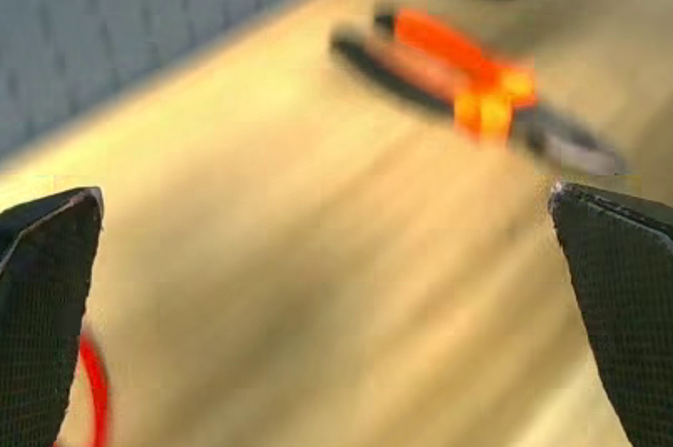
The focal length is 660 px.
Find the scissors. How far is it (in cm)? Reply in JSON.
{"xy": [431, 65], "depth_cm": 35.2}
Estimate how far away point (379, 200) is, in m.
0.297
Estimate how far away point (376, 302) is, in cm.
26.2
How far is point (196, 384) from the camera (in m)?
0.244
